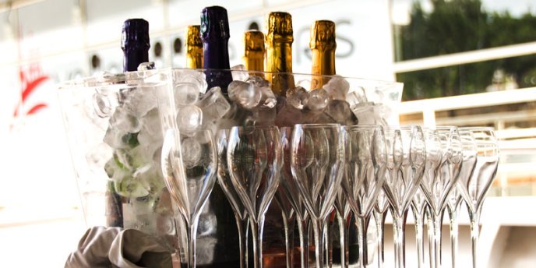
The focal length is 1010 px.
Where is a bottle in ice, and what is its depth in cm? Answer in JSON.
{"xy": [129, 64], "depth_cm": 133.4}
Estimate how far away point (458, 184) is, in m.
1.306
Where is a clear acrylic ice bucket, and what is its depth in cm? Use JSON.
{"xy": [138, 129], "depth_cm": 124.3}
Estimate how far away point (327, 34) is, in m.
1.404
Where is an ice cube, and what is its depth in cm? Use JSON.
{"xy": [213, 104], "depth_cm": 120.9}
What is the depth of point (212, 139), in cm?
111.3
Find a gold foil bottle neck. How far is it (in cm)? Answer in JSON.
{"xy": [322, 52], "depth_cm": 140.8}
